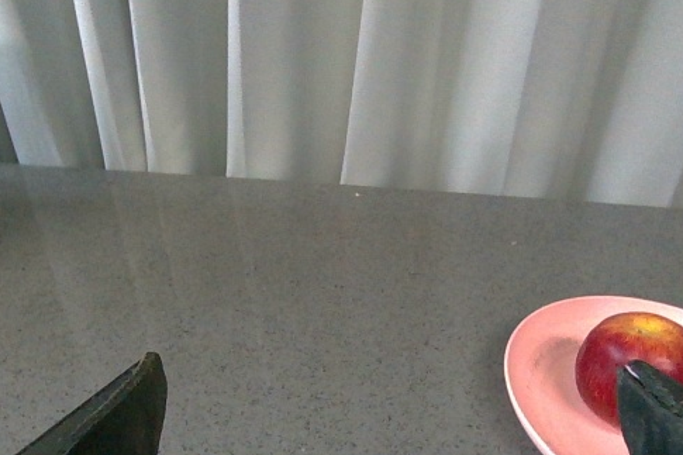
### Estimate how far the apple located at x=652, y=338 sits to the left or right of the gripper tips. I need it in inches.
Right 7.9in

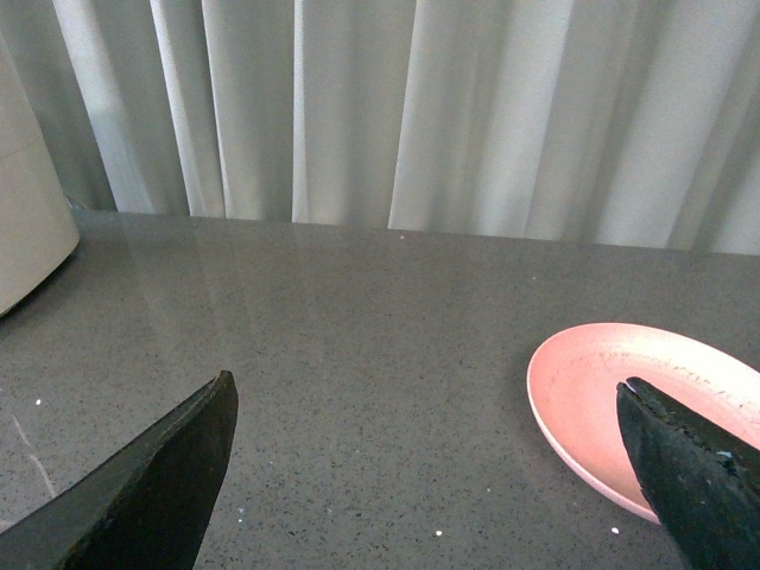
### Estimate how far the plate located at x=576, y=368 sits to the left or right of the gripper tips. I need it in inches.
Right 7.2in

